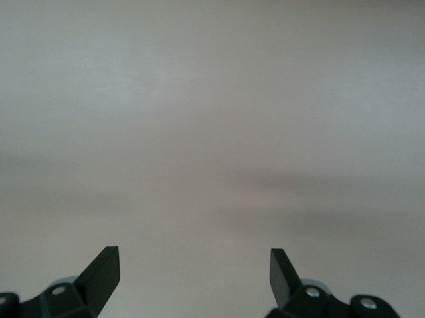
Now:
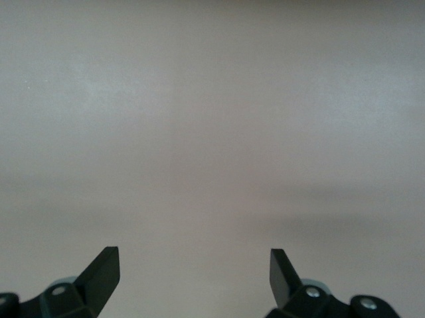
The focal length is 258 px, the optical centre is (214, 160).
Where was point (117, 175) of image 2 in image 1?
[185, 172]
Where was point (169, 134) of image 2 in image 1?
[246, 129]
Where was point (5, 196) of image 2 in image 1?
[61, 189]
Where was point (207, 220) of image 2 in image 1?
[280, 224]
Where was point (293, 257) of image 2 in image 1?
[368, 267]
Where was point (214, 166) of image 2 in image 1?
[293, 167]
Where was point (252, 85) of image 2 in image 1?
[342, 79]
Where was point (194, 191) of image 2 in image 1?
[268, 193]
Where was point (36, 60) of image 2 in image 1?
[102, 40]
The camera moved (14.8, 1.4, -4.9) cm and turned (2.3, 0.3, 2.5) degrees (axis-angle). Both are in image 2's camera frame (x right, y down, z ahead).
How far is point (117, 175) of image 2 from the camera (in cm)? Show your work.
Match in image 1: (185, 172)
Lens distortion: small
Corrected for the turn = (185, 172) rotated by (-2.3, -0.3, -2.5) degrees = (184, 184)
Shift in x = 184 − 117 = 67 px
Pixels from centre = 184 − 214 = -30 px
Depth = (focal length × move right − pixels from centre × move ahead) / shift = (258 × 14.8 − (-30) × (-4.9)) / 67 = (3818.4 − 147) / 67 = 3671.4 / 67 = 54.8 cm
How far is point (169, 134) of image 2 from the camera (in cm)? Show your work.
Match in image 1: (246, 129)
Lens distortion: small
Corrected for the turn = (246, 129) rotated by (-2.3, -0.3, -2.5) degrees = (243, 138)
Shift in x = 243 − 169 = 74 px
Pixels from centre = 243 − 214 = 29 px
Depth = (focal length × move right − pixels from centre × move ahead) / shift = (258 × 14.8 − 29 × (-4.9)) / 74 = (3818.4 − (-142.1)) / 74 = 3960.5 / 74 = 53.5 cm
